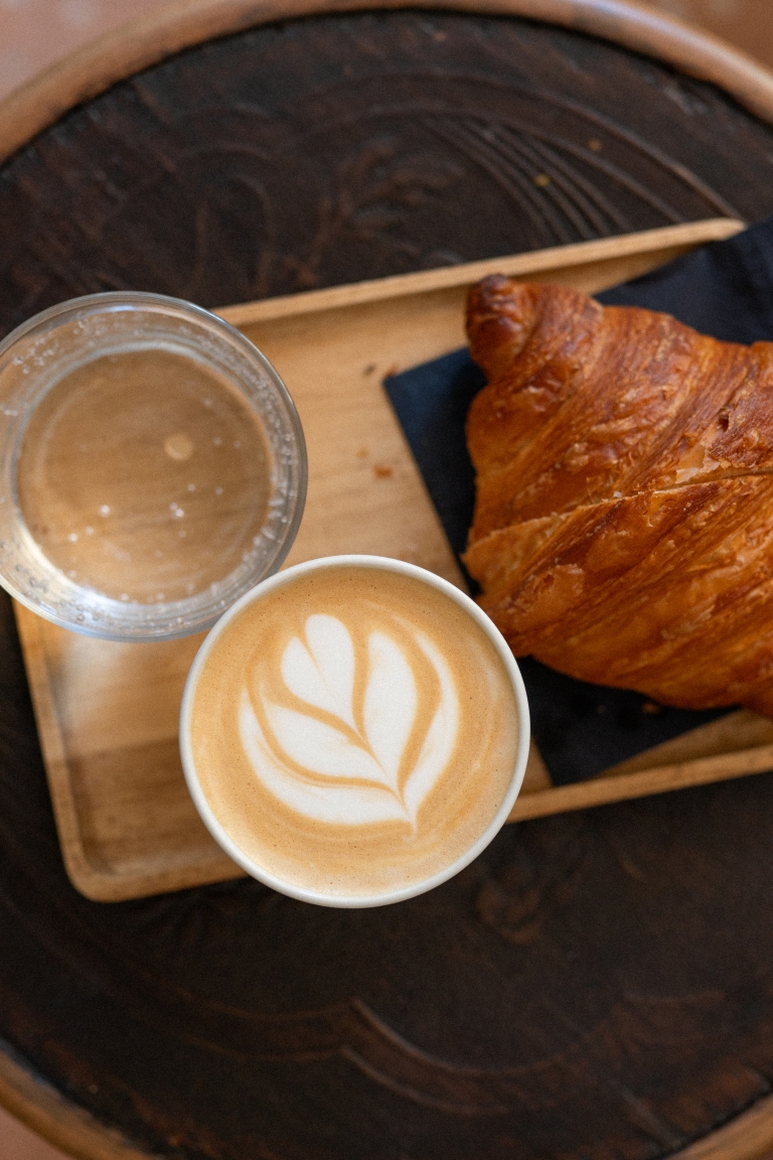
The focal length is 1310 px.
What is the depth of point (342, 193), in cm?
38.1
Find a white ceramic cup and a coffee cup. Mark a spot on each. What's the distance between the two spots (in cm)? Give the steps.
White ceramic cup: at (214, 726), depth ≈ 31.9 cm
Coffee cup: at (353, 730), depth ≈ 31.8 cm
Offset across the image ≈ 3.4 cm
Depth offset = 31.9 - 31.8 = 0.1 cm
Straight-line distance = √(offset across the image² + depth offset²) = √(3.4² + 0.1²) = 3.4 cm
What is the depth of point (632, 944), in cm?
38.1
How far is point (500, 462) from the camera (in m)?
0.355
